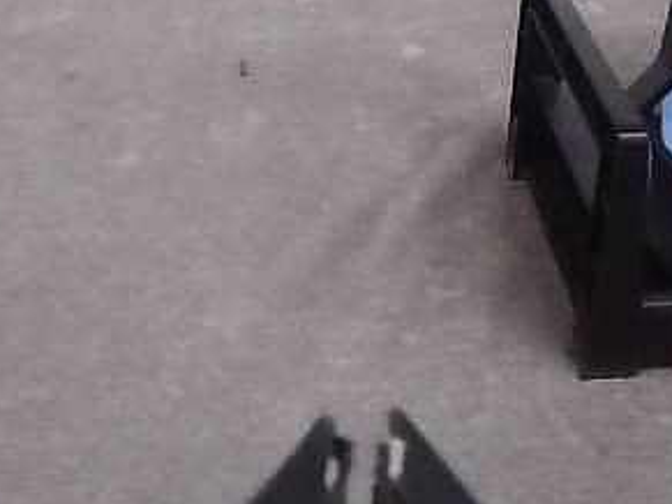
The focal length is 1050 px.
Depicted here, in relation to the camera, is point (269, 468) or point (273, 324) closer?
point (269, 468)

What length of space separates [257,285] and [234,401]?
5.6cm

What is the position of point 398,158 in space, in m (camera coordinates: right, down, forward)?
(0.026, -0.039, 0.434)

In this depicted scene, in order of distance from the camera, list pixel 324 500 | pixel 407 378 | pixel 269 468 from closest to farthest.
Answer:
pixel 324 500, pixel 269 468, pixel 407 378

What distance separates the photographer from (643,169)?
0.287 m

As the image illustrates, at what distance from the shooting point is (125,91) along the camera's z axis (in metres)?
0.483

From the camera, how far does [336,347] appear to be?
339mm

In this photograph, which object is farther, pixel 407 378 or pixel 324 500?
pixel 407 378

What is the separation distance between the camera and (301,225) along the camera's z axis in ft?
1.297

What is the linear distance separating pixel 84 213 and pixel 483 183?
0.157 m

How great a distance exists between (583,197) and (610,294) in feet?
0.107

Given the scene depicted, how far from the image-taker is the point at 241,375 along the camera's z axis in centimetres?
32.9

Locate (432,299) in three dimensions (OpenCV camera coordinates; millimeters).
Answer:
(33, 16, 359)

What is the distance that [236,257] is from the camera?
0.379 metres

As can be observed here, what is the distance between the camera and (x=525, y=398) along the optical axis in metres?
0.319

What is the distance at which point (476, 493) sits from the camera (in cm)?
28.8

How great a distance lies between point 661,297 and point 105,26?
34.1 cm

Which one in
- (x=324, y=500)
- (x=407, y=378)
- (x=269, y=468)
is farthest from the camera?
(x=407, y=378)

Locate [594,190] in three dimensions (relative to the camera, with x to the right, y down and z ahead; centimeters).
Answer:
(7.8, -1.8, 31.3)

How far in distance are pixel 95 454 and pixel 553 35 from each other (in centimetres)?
20.0

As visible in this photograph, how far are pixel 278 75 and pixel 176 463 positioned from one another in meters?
0.242

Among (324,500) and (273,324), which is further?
(273,324)

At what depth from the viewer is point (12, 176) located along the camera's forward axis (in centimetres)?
42.6
